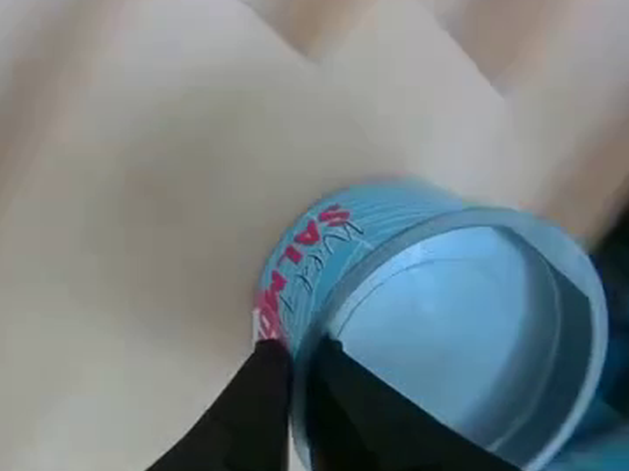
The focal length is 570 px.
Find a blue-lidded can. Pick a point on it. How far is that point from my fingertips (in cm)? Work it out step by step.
Where the fingertips would meet: pixel (295, 367), depth ≈ 11.0 cm
Blue-lidded can: pixel (454, 290), depth ≈ 11.9 cm
Forward = object depth - fingertip depth = 11.9 - 11.0 = 0.9 cm
Right of the fingertips ≈ 3.4 cm
Down from the fingertips ≈ -1.4 cm
Total distance = sqrt(forward^2 + right^2 + down^2) = sqrt(0.9^2 + 3.4^2 + (-1.4)^2) = 3.8 cm
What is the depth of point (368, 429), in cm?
7.0
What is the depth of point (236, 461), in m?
0.062
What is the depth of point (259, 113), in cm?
10.9
